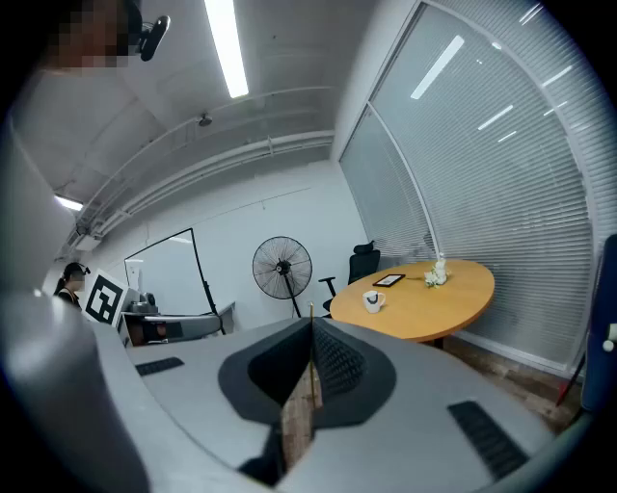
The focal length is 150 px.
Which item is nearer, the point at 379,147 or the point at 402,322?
the point at 402,322

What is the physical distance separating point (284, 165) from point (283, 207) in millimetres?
787

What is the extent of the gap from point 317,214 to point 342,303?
1.593 m

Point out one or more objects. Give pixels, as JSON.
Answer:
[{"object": "spoon", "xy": [311, 362]}]

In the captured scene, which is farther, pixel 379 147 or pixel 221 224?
pixel 221 224

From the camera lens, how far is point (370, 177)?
156.1 cm

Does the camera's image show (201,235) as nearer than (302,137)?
No

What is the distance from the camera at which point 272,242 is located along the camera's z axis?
1.719m

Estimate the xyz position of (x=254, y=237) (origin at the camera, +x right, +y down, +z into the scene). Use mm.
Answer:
(-839, -118, 2110)

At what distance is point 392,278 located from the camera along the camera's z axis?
953 mm

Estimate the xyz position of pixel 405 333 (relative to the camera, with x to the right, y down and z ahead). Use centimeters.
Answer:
(32.9, 30.8, 40.7)

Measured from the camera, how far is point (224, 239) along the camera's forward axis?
6.753 ft

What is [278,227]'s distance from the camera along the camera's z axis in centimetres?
215.3

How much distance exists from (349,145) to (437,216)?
4.741 ft

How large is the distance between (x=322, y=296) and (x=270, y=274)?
86.6cm

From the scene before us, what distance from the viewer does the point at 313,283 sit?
6.952 feet

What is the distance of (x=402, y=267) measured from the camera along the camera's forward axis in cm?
114.4

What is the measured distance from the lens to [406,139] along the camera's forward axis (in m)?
0.905
